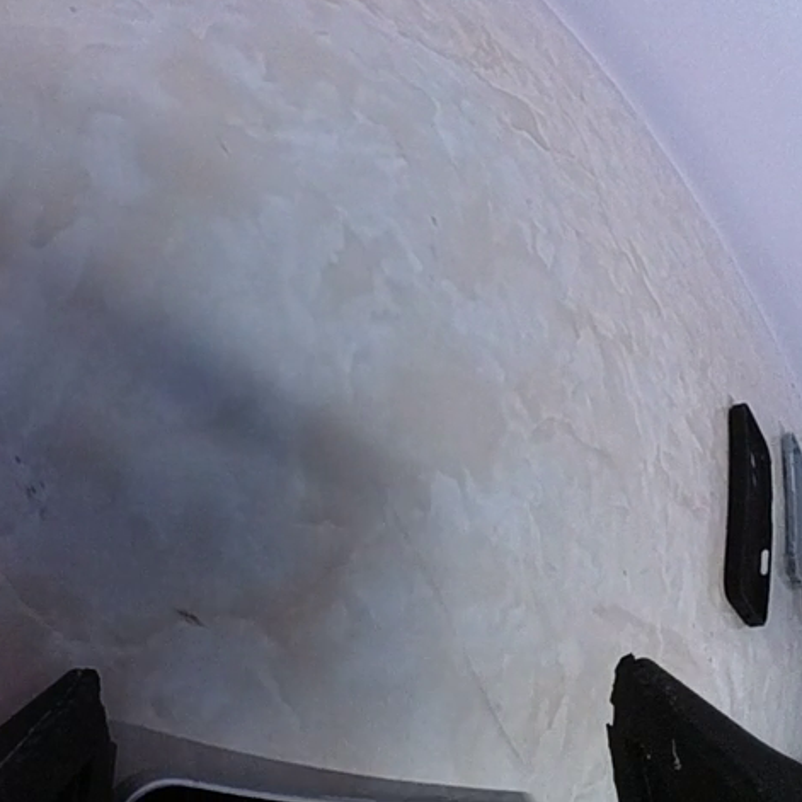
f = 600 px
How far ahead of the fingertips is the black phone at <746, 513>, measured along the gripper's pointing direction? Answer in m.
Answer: 0.207 m.
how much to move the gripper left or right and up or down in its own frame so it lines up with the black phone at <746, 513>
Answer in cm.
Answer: Right by 26.1 cm; down by 12.3 cm.
